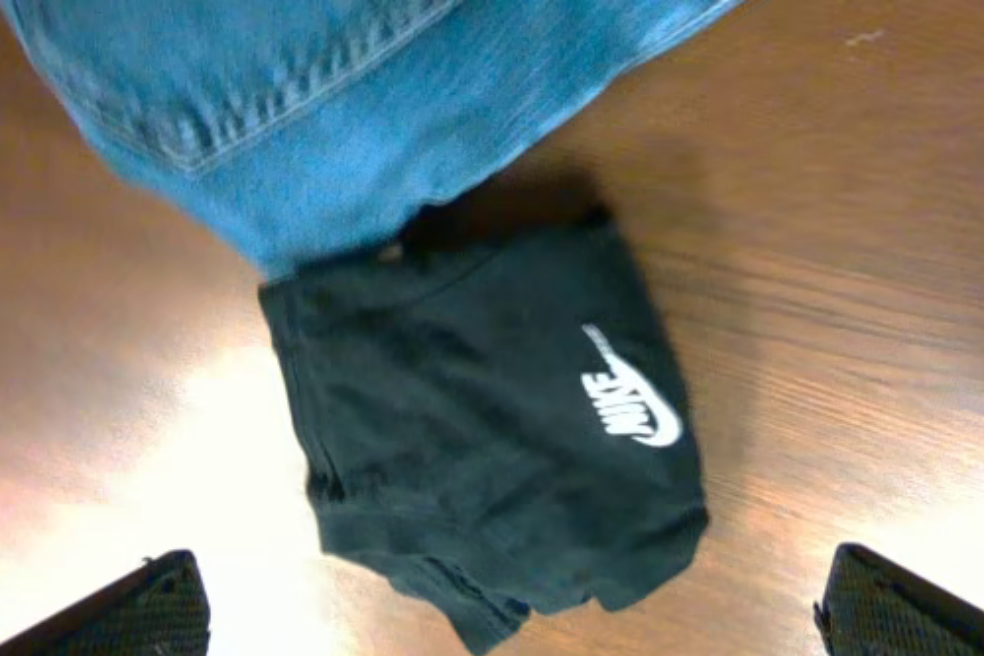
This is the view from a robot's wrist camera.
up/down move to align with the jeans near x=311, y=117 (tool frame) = 51 mm up.
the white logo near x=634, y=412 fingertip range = 133 mm.
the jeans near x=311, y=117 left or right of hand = Left.
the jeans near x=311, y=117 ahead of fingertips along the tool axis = 145 mm.
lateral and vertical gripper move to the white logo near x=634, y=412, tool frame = 39 mm to the right, 43 mm down.
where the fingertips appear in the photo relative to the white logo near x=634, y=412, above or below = Below.
